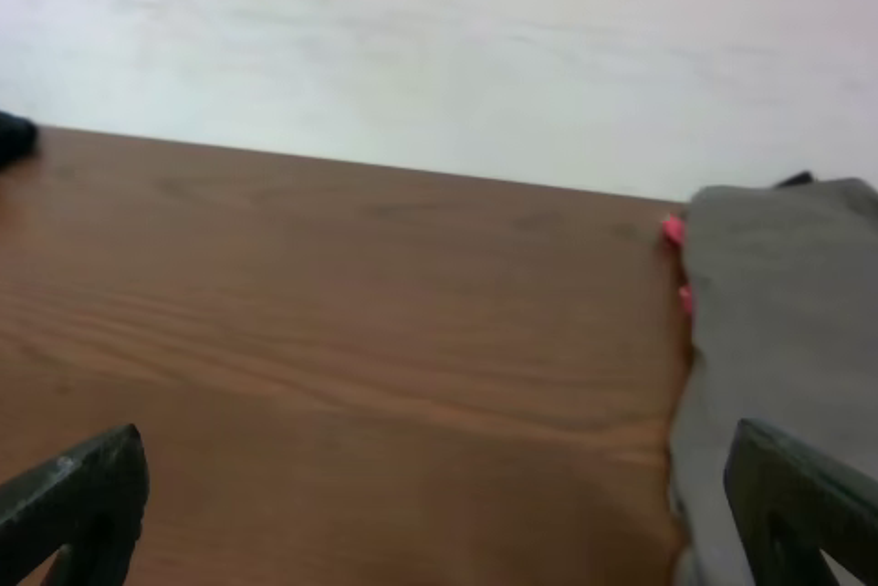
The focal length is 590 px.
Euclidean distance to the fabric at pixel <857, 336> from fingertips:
38.1 cm
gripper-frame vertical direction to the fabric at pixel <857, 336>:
down
